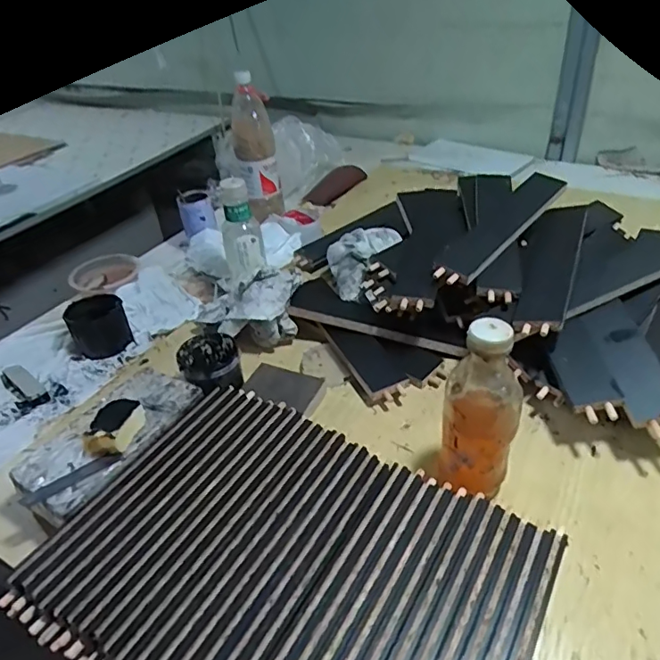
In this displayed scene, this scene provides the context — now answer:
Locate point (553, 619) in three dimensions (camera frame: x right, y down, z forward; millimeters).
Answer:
(198, 257, 471)

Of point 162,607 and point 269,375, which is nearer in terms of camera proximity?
point 162,607

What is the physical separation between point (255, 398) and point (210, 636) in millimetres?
283

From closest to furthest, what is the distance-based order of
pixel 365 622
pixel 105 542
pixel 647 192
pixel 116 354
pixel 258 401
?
pixel 365 622
pixel 105 542
pixel 258 401
pixel 116 354
pixel 647 192

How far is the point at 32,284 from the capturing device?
1.478 meters

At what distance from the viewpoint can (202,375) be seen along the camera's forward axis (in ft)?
2.143

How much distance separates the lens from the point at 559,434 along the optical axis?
645 millimetres

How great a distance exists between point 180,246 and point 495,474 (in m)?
0.835

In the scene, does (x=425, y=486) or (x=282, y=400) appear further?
(x=282, y=400)

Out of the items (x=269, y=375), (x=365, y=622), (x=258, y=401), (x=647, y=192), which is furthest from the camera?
(x=647, y=192)

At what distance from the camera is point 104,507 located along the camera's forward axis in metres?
0.524

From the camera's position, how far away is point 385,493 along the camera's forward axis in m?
0.525

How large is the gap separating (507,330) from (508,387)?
0.056 m

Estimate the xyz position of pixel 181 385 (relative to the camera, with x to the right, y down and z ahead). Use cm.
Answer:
(-18.2, 6.8, 64.9)

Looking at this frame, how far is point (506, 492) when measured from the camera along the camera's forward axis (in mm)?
574

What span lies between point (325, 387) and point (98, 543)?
33.3 cm

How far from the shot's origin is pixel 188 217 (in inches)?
40.88

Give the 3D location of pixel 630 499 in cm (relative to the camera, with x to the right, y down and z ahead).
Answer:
(32.0, 18.0, 56.5)

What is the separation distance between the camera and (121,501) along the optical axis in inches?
20.76

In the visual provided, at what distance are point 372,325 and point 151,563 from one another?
437mm

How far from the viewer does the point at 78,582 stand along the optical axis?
1.514ft

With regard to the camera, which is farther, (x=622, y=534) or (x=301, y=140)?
(x=301, y=140)

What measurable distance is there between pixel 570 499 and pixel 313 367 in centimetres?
36.5
